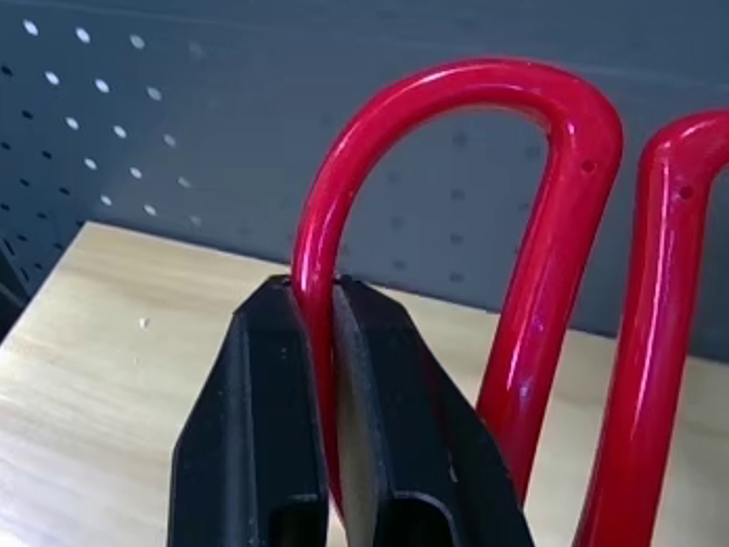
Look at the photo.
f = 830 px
how far is pixel [690, 248] from pixel [531, 411] in real life
Answer in centimeters. Just the number.
Answer:
3.1
how far is pixel [403, 476] from pixel [426, 434] in real life
Answer in centimeters. Just the number.
Answer:
0.8
how far is pixel [579, 457] from pixel [434, 531] in real life
Answer in centimeters. Just the number.
Answer:
24.8
Of pixel [434, 531] and pixel [558, 99], which is a longer way from the camera?
Answer:
pixel [558, 99]
What depth would a depth sensor at the camera report for pixel [426, 434] in centimeters? Just the number.
Answer:
9.3
Check if pixel [403, 476] is closer to camera than pixel [531, 411]. (yes/no)
Answer:
Yes.
Which of these is closer to the viewer: pixel [690, 248] or pixel [579, 457]?
Answer:
pixel [690, 248]
